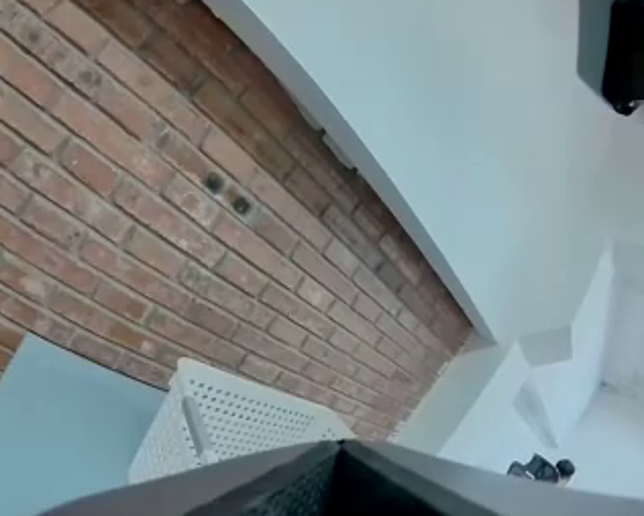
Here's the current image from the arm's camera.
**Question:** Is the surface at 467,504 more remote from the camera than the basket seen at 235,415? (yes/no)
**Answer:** no

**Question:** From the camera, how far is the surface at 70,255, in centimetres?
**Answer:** approx. 47.9 centimetres

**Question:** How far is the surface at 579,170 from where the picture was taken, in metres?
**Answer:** approx. 1.129 metres

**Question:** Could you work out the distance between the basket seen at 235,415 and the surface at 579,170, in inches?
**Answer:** approx. 63.9 inches

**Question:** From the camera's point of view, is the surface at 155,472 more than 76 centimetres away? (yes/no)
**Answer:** no

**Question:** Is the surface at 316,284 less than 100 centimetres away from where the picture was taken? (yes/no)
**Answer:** yes

